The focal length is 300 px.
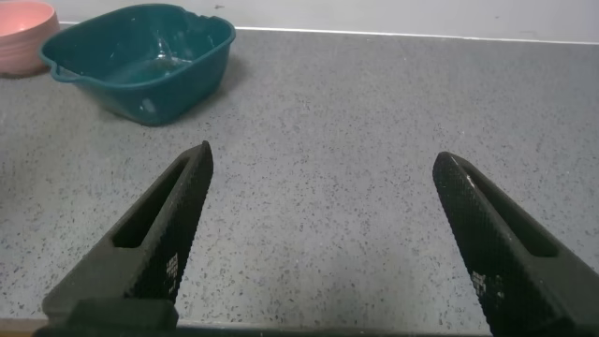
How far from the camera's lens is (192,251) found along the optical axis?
10.87 inches

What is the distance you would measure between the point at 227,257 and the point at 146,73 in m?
0.361

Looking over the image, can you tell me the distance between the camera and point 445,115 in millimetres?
421

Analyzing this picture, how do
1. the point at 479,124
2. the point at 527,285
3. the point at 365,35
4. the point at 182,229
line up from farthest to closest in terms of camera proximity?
the point at 365,35 > the point at 479,124 > the point at 182,229 > the point at 527,285

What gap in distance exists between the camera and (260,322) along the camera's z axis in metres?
0.235

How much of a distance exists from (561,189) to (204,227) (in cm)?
38.5

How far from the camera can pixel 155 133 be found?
38.7 centimetres

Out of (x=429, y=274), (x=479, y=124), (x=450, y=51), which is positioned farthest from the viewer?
(x=450, y=51)

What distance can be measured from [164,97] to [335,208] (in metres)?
0.240

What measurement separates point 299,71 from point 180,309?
1.269ft

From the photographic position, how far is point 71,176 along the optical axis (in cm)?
33.5

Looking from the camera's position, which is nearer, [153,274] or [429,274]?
[153,274]

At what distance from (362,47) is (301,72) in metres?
0.149

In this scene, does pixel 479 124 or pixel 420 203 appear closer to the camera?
pixel 420 203

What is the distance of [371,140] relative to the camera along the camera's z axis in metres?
0.383

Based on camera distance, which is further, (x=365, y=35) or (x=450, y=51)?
(x=365, y=35)

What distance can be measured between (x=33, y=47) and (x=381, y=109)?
20.38 inches

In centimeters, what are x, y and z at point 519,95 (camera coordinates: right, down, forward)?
(33.9, -11.7, 45.8)

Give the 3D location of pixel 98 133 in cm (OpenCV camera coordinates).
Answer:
(-25.4, -4.9, 38.6)

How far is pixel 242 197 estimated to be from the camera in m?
0.319

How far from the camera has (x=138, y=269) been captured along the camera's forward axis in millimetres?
68

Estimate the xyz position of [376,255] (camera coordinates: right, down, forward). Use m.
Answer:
(0.072, 0.076, 0.276)

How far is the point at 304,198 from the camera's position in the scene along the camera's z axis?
31.9cm
